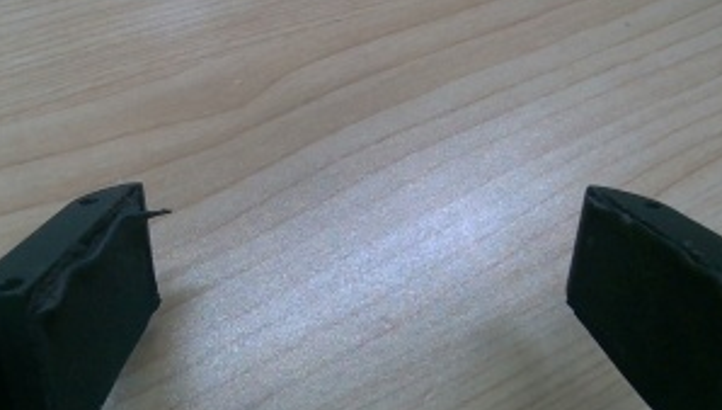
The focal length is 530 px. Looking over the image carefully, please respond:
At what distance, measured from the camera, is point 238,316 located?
107mm

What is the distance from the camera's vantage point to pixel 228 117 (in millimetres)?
131

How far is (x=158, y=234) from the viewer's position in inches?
4.46

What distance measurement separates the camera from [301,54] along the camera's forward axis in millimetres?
145

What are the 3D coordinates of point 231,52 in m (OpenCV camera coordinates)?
(-0.035, -0.041, 0.142)

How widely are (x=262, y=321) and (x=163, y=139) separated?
0.170ft

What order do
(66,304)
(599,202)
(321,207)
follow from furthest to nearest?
(321,207) → (599,202) → (66,304)

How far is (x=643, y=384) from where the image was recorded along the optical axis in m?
0.085

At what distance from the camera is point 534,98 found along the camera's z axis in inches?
5.82

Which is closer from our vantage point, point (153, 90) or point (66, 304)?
point (66, 304)

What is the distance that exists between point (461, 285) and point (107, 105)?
0.096 meters

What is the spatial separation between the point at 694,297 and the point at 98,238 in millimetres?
85

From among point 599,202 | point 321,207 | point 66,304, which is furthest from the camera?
point 321,207

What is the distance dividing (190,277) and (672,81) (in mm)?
145

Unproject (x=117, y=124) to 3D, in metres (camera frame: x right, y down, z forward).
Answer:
(-0.060, -0.020, 0.126)

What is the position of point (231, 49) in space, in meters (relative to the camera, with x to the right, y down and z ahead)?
(-0.035, -0.042, 0.142)

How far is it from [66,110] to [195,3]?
48mm

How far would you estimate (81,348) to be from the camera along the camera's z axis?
0.069m

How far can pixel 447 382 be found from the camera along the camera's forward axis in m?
0.106

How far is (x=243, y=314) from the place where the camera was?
10.7 centimetres

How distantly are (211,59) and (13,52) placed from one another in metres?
0.051

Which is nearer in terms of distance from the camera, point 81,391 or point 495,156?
point 81,391
